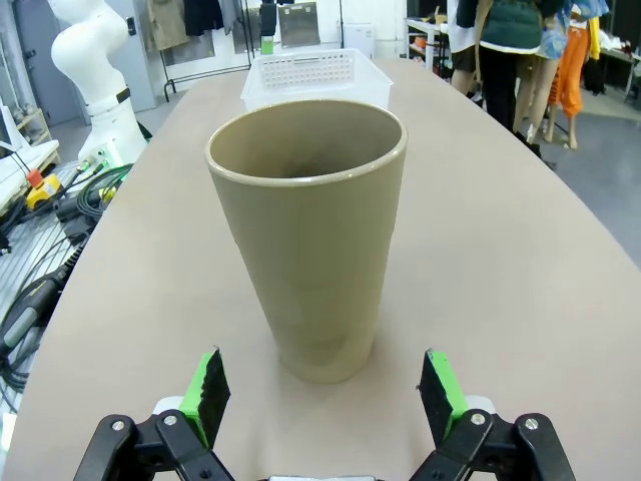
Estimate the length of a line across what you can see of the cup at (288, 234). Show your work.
True size ≈ 7.1 cm
Endpoints: (229, 225), (387, 250)
Size in the image = √((387 − 229)² + (250 − 225)²) = 160 px
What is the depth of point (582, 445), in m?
0.172
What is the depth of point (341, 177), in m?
0.119
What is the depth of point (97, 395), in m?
0.223
